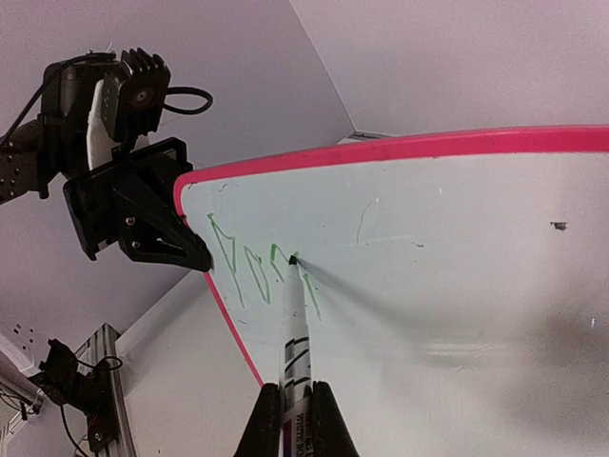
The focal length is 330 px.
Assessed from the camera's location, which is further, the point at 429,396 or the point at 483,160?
the point at 429,396

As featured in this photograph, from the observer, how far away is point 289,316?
0.379 ft

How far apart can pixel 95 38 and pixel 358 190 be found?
628 mm

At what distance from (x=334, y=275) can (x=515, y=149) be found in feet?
0.274

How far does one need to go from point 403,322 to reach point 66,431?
2.248 feet

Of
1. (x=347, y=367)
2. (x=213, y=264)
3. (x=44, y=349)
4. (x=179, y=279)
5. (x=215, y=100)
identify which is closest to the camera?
(x=347, y=367)

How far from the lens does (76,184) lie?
0.185 meters

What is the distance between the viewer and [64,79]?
0.669 feet

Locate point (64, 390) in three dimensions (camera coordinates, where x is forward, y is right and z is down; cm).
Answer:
(38.9, -37.1, 25.7)

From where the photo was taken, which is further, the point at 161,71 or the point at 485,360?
the point at 161,71

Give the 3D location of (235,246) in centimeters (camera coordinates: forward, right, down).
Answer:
(17.0, -3.2, 0.9)

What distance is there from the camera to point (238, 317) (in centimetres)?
20.9

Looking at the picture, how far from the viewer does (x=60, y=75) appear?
20.4 cm

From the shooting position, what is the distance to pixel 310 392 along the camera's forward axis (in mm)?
89

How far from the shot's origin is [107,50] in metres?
0.477

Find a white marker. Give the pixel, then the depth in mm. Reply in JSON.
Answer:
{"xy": [293, 333], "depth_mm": 108}

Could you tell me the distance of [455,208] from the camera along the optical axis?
0.277 ft

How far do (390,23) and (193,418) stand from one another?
0.707m
